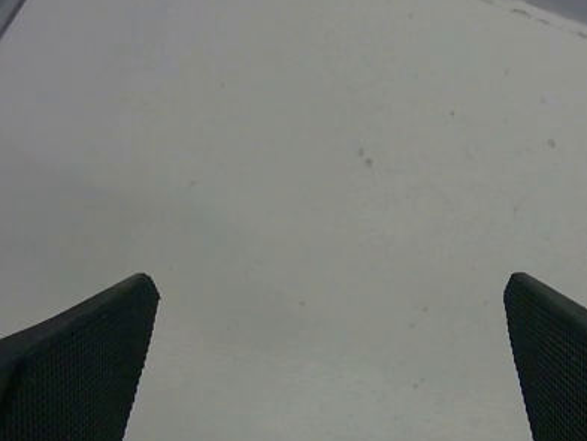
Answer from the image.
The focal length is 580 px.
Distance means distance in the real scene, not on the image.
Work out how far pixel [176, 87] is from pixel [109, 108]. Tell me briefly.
Somewhere around 5.4cm.

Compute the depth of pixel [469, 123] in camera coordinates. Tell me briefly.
Looks like 50.7cm.

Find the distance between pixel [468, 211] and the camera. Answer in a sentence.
That's 47.5cm.

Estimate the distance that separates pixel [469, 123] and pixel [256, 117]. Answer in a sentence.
My estimate is 18.9cm.

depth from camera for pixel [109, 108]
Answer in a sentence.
Pixel [109, 108] sits about 46.4cm away.

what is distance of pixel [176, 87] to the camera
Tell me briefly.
Roughly 47.9cm.

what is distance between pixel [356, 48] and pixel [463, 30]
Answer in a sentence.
It comes to 11.4cm.

